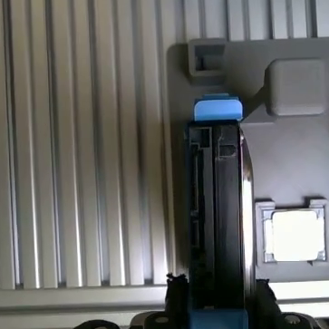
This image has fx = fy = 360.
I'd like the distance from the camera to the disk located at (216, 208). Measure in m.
Approximately 0.122 m.
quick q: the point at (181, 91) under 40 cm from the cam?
yes
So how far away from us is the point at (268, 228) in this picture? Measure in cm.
Close to 29.6 cm.
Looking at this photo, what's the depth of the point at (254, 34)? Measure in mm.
Maybe 312 mm.
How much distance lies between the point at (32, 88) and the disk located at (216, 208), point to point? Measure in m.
Looks like 0.265 m.
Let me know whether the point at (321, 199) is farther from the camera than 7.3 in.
yes
